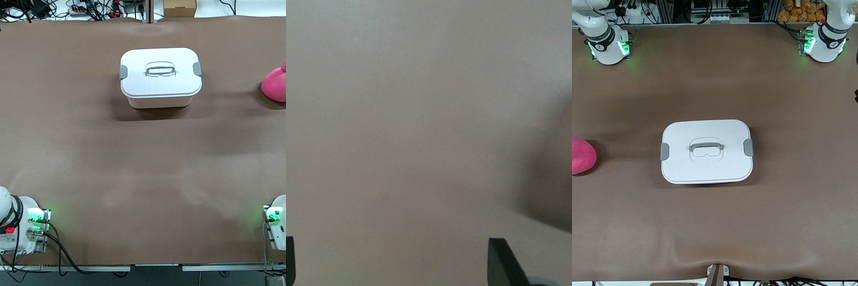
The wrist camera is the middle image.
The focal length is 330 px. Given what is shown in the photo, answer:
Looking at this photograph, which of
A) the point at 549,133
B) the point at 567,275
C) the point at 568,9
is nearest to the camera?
the point at 568,9

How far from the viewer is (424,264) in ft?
2.14

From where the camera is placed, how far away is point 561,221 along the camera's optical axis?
633mm

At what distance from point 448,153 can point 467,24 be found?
225 millimetres

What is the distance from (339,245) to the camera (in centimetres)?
63.9

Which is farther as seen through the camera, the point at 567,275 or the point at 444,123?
the point at 567,275

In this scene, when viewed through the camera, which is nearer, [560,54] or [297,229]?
[560,54]

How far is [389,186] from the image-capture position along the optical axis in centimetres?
61.3

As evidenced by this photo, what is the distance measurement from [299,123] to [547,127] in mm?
443

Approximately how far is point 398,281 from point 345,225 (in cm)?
15.6

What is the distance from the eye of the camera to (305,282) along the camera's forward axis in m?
0.66

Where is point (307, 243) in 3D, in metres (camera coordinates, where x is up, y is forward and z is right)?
(-0.196, 0.638, -0.238)

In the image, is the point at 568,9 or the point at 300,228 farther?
the point at 300,228

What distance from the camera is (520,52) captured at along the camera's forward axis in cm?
55.9

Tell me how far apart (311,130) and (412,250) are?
0.980ft

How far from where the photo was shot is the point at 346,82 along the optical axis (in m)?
0.57

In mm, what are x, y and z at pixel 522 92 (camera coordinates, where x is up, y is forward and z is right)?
(89, 575, 161)

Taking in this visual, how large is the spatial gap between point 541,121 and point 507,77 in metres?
0.10

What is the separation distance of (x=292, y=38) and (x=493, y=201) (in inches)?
18.23

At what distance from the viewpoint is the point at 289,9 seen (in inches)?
21.09

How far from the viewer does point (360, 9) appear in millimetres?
538

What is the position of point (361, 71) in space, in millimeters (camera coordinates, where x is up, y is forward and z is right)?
(124, 563, -118)

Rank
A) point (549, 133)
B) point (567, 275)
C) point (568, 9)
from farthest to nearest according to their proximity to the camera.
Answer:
point (567, 275), point (549, 133), point (568, 9)
